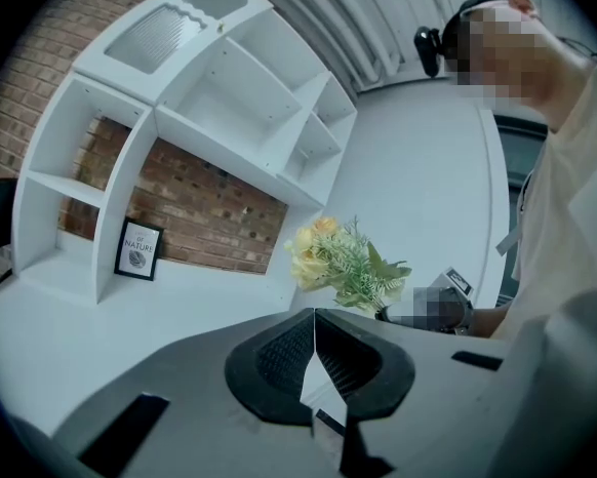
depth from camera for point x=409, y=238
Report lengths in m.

0.704 m

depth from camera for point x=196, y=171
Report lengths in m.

0.569 m

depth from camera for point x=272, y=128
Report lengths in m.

0.614 m

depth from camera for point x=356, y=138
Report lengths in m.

1.082 m

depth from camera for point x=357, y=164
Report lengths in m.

1.023 m

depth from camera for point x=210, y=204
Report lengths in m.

0.648 m

